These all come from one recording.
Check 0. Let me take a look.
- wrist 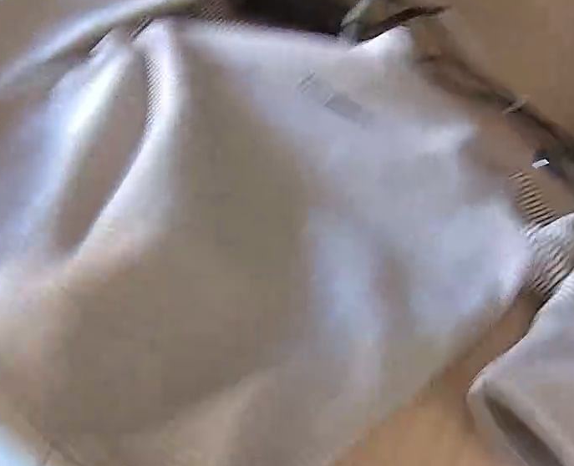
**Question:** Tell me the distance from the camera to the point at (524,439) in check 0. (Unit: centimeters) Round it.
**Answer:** 21 centimeters

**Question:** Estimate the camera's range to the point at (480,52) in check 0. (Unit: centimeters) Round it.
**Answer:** 53 centimeters

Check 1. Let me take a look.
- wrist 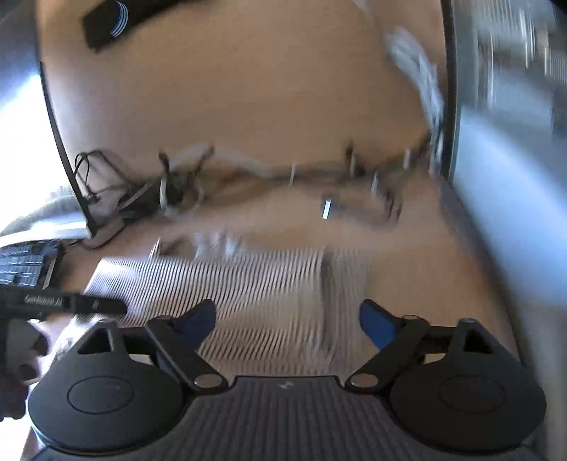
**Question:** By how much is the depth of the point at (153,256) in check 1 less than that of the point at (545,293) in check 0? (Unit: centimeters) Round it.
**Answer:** 4 centimeters

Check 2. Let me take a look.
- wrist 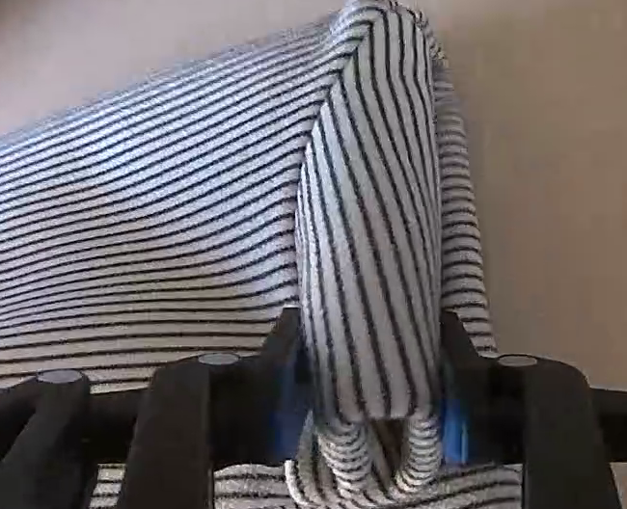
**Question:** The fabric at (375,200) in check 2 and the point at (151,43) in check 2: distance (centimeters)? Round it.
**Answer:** 17 centimeters

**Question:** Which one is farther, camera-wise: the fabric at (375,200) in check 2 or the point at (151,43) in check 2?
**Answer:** the point at (151,43) in check 2

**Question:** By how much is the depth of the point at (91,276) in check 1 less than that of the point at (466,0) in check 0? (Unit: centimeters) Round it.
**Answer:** 26 centimeters

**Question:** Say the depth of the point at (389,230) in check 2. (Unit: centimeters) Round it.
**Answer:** 13 centimeters

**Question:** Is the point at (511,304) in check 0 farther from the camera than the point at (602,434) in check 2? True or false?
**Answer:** true

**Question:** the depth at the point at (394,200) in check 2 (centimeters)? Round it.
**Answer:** 13 centimeters

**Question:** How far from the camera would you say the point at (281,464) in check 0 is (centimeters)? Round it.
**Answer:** 17 centimeters

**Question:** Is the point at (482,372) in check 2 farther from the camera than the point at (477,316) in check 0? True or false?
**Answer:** false

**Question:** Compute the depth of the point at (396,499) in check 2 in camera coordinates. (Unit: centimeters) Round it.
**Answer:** 12 centimeters

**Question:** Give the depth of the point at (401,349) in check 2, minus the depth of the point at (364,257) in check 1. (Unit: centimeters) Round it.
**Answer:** -8 centimeters

